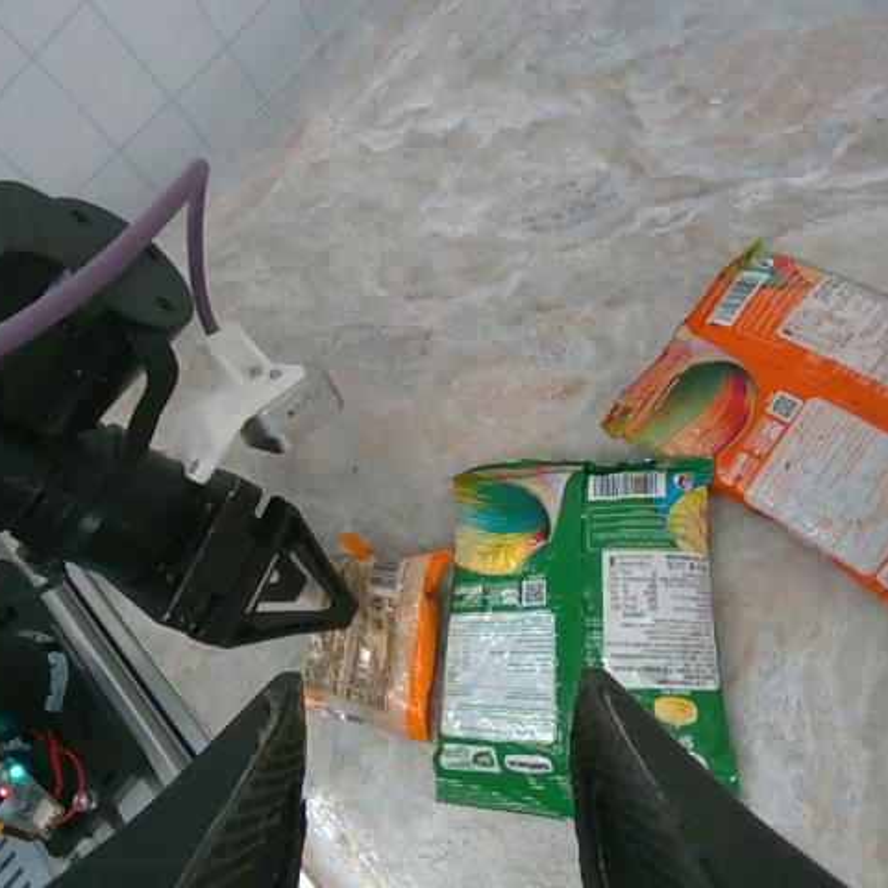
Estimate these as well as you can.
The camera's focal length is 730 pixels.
From the camera's view, which side of the orange-yellow packet seen at <848, 411> should you push, left or right, to slide it toward the green packet seen at <579, 555>? right
Seen from the wrist camera, if a straight sideways move brings the gripper against the green packet seen at <579, 555>, which side of the green packet seen at <579, 555>, left or right, gets touched? left
In the camera's view, which direction should the gripper travel to reach the orange-yellow packet seen at <848, 411>, right or left? right
